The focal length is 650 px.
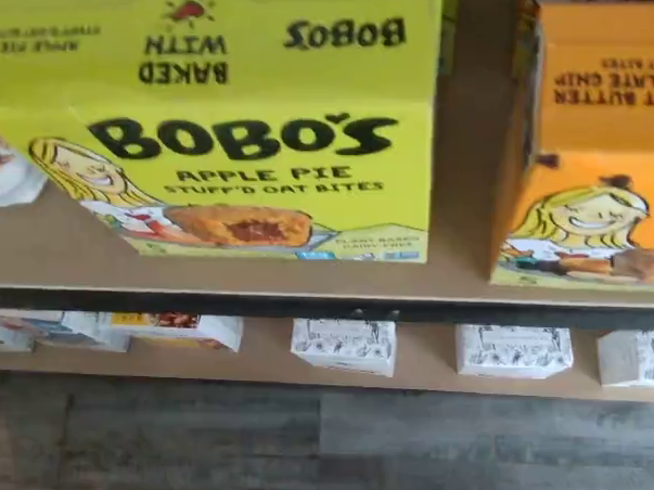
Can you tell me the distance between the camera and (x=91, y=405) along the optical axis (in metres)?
1.080

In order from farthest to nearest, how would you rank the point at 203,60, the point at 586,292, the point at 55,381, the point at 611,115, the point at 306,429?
the point at 55,381 > the point at 306,429 > the point at 586,292 > the point at 203,60 > the point at 611,115

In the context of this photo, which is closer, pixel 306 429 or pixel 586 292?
pixel 586 292

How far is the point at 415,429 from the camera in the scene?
3.262 feet

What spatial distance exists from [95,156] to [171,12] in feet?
0.201

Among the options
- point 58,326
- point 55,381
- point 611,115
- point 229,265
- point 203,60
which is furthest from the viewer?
point 55,381

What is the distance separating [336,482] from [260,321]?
10.62 inches

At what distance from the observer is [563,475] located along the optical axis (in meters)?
0.947

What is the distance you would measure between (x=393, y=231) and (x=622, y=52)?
12.7cm

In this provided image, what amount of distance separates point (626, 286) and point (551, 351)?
48.0cm

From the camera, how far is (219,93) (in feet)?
0.669

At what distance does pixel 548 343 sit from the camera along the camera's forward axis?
76.0cm

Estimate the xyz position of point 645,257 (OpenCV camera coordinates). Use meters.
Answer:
(0.124, 0.005, 0.255)

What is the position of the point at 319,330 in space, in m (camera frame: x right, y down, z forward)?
(-0.009, 0.105, 0.801)

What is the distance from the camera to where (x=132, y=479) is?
1036 mm

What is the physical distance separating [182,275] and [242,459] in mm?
742

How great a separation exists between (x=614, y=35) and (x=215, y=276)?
0.226 metres

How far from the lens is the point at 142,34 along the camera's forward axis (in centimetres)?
21.2

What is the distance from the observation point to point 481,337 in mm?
775

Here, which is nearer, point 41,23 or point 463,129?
point 41,23

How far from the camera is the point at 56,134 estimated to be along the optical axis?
0.748 feet

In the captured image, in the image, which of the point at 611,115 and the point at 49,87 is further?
the point at 49,87

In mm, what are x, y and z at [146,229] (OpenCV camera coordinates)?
(-86, -7, 311)
